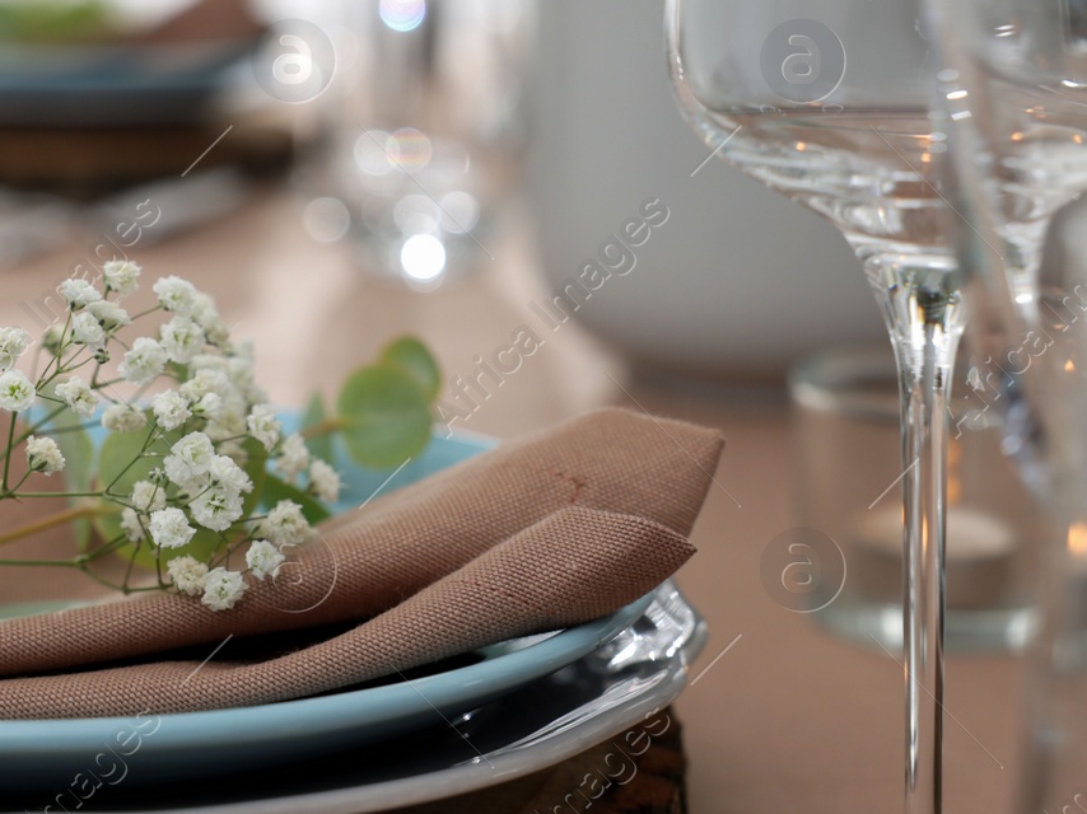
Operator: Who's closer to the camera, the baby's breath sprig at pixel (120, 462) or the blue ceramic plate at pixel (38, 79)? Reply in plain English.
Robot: The baby's breath sprig, I think.
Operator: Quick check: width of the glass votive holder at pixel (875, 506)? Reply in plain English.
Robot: 8.5 cm, roughly.
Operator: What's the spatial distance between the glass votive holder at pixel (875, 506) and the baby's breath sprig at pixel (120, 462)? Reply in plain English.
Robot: The distance is about 20.6 cm.
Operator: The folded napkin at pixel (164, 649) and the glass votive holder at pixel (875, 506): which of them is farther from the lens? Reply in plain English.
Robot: I think the glass votive holder.
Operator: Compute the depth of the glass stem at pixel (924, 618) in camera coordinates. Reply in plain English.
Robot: It's roughly 53.8 cm from the lens.
